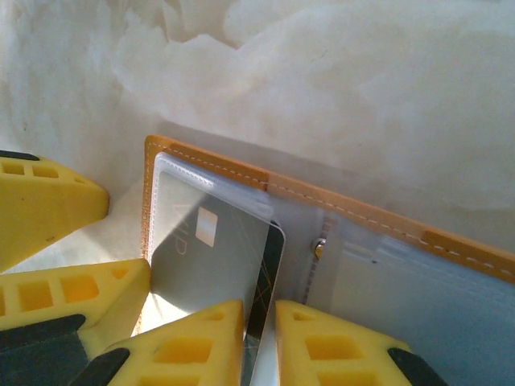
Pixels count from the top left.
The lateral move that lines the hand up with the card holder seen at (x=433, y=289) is 1.6 in to the right.
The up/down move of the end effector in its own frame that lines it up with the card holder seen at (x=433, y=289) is 0.8 in up.
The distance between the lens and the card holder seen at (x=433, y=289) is 2.9 in.
